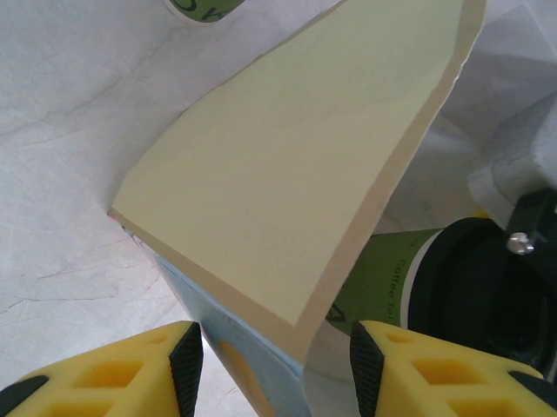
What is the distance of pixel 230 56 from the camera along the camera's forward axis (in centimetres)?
32.3

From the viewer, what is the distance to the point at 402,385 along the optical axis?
0.060m

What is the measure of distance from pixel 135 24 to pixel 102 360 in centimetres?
29.0

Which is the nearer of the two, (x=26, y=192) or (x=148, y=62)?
(x=26, y=192)

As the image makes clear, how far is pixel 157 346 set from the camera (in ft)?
0.243

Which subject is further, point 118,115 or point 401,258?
point 118,115

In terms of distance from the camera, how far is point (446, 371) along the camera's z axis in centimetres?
6.9

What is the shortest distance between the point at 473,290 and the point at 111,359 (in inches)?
5.40

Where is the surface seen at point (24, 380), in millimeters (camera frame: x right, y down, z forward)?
(-45, 31, 61)

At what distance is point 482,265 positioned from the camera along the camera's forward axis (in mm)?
144

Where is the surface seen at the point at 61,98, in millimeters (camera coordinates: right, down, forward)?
(-159, -83, 254)

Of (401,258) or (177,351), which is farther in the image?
(401,258)

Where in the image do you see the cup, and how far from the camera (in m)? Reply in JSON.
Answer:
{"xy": [387, 282], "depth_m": 0.163}

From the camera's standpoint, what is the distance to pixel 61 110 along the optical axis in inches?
10.00

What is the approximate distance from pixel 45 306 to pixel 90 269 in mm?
39

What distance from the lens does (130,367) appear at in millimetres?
69

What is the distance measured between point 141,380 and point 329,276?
4.1 cm

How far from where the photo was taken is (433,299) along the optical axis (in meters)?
0.145
